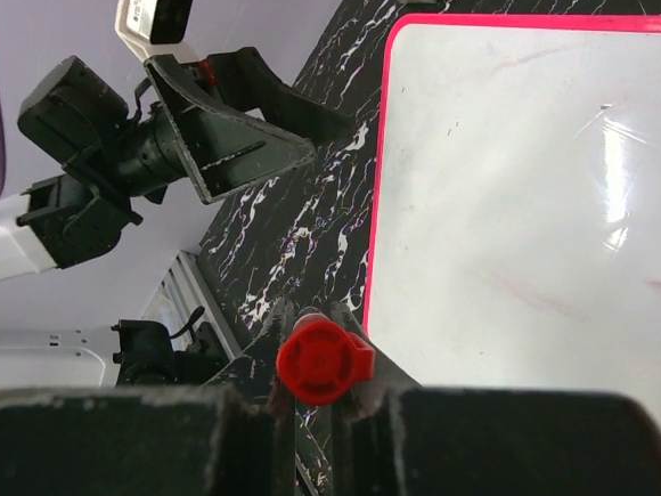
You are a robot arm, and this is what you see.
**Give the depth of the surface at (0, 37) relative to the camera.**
Maybe 565 millimeters.

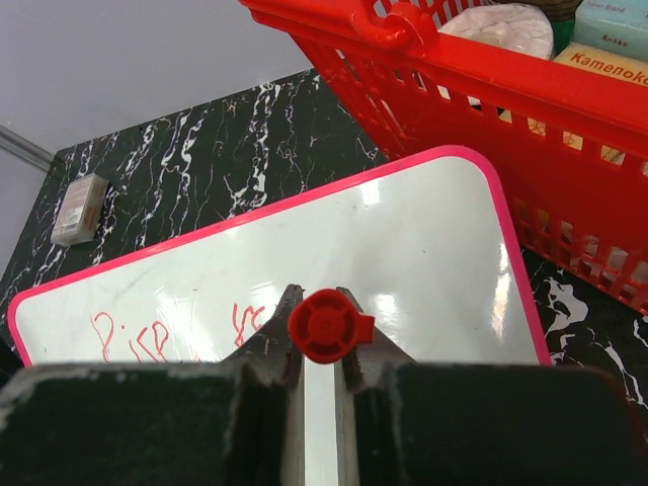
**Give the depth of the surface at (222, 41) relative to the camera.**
Maybe 533 millimeters.

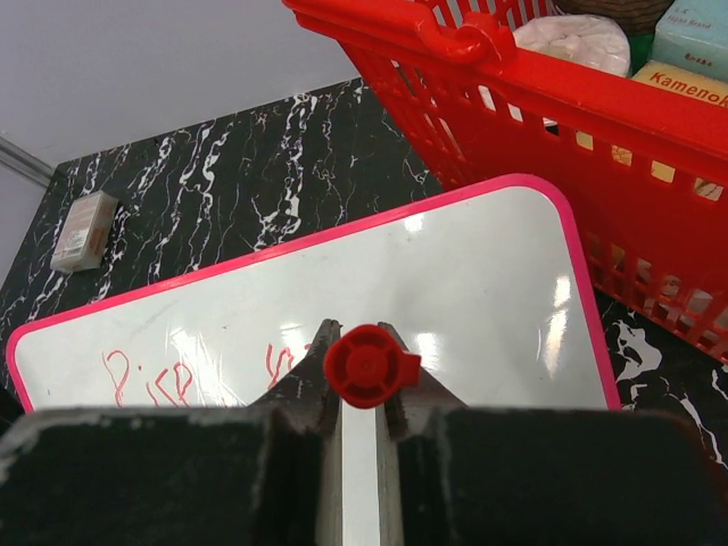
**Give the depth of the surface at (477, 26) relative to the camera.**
Maybe 148 millimeters.

